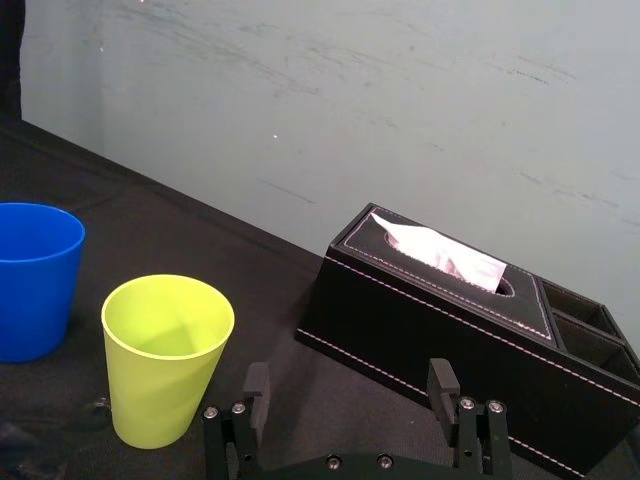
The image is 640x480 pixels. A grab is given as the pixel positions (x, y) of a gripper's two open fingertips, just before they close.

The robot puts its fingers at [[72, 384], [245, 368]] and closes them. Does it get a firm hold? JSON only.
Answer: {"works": true}

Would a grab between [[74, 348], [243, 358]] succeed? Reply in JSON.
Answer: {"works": true}

